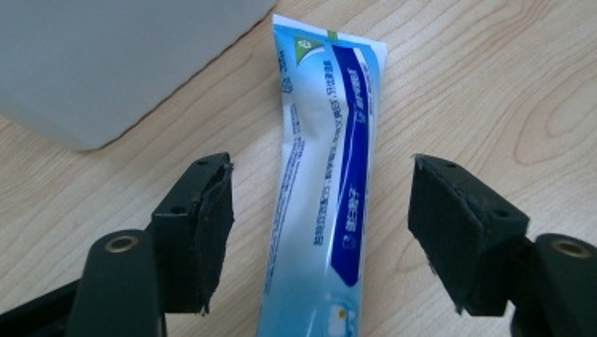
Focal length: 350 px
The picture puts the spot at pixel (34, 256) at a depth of 157 millimetres.
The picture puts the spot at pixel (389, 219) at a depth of 156 millimetres.
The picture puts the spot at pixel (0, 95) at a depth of 114 millimetres.
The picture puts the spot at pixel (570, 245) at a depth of 67 millimetres.
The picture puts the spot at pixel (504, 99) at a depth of 172 millimetres.
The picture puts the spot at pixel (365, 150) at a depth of 132 millimetres.
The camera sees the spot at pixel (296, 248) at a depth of 125 millimetres.
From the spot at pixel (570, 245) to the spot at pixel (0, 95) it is 164 millimetres.
